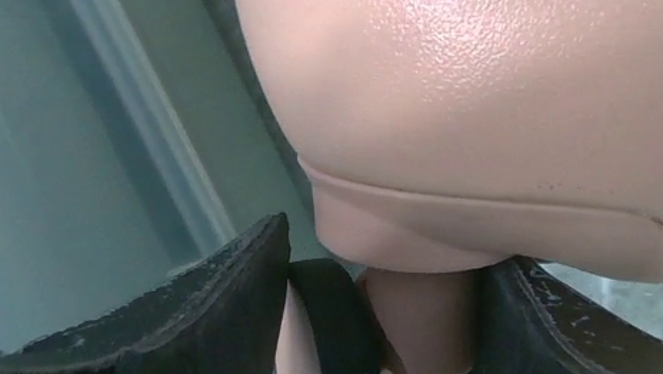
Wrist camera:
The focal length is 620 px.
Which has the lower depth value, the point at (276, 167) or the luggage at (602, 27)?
the luggage at (602, 27)

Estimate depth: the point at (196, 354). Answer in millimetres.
approx. 92 millimetres

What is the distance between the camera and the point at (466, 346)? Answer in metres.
approx. 0.138 metres

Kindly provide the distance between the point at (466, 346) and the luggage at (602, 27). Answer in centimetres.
approx. 8.4 centimetres

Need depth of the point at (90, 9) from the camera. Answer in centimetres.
approx. 22.5 centimetres

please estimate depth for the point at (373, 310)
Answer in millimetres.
approx. 139 millimetres

